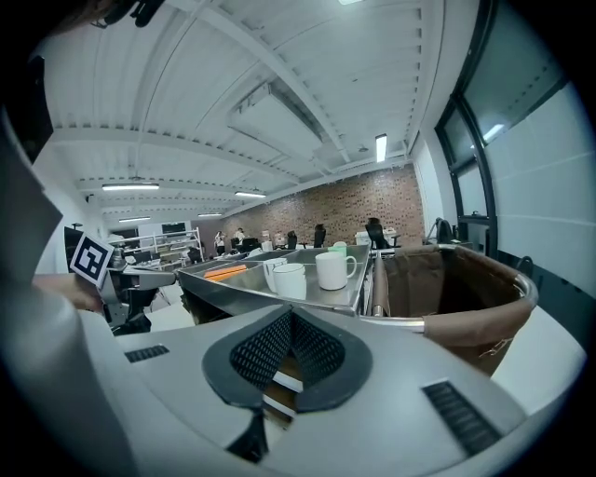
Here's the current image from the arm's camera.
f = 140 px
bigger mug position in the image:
(335, 271)
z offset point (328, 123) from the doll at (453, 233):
no doll in view
